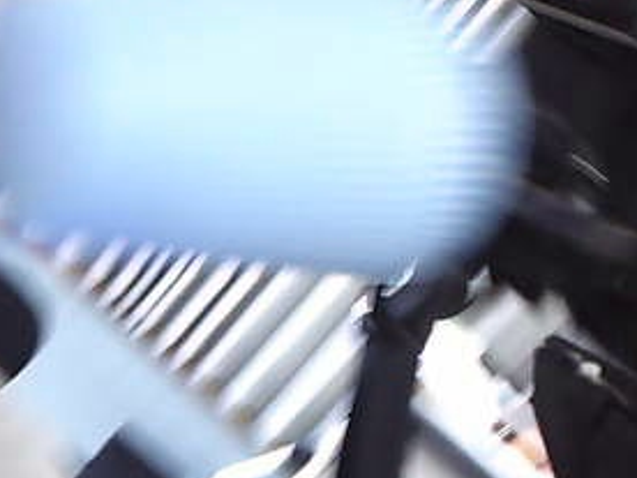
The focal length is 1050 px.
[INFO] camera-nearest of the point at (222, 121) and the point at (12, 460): The point at (222, 121).
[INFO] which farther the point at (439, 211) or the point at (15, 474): The point at (15, 474).
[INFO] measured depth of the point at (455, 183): 24.3 cm.
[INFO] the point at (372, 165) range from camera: 23.5 cm.
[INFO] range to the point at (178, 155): 22.1 cm.
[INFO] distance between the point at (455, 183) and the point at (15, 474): 70.2 cm.
